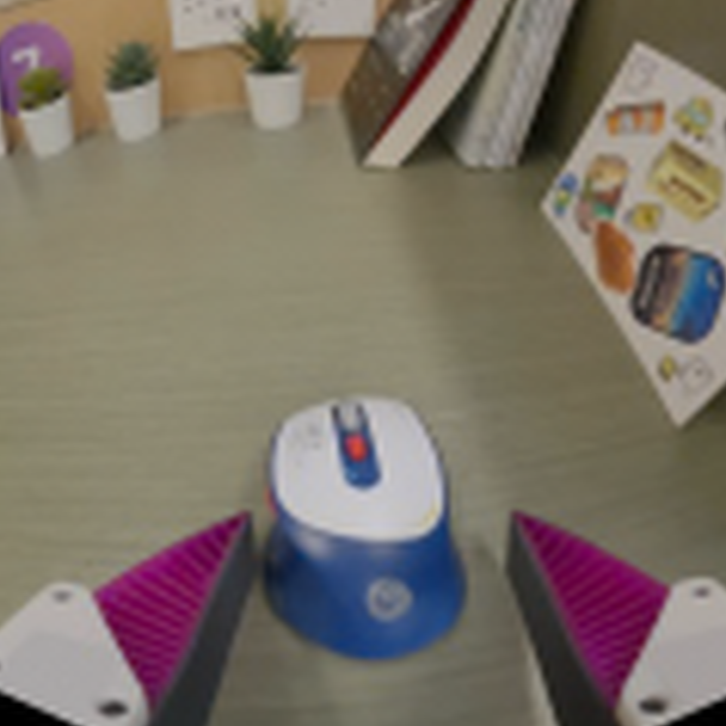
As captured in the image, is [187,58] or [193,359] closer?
[193,359]

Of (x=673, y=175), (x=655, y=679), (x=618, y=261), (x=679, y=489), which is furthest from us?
(x=618, y=261)

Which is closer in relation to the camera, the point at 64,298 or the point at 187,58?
the point at 64,298

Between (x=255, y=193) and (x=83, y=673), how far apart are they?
370 mm

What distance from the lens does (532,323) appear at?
0.966ft

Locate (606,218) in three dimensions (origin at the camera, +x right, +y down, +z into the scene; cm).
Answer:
(15.5, -9.0, 31.0)

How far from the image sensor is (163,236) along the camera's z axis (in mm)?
352

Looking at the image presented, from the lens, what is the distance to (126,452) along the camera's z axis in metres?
0.233

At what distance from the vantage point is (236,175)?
414 mm

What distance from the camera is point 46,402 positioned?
0.817 ft

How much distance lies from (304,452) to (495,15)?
0.334 meters

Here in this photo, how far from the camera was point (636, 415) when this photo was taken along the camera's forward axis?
0.248m

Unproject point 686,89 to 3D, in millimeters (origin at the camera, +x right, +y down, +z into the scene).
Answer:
(192, -157, 245)

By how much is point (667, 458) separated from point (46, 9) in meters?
0.656

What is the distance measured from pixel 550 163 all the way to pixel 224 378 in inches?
13.55

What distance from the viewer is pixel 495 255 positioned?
1.110ft

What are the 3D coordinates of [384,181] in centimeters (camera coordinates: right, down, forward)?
(1.7, -14.2, 40.5)

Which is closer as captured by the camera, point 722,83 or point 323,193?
point 722,83

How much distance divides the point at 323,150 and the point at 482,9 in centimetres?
18.6

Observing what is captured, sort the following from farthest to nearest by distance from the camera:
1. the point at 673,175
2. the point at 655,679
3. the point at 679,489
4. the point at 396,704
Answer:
the point at 673,175, the point at 679,489, the point at 396,704, the point at 655,679

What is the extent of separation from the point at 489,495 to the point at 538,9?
1.127 feet

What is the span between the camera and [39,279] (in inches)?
12.64

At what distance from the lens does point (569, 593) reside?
0.111 metres
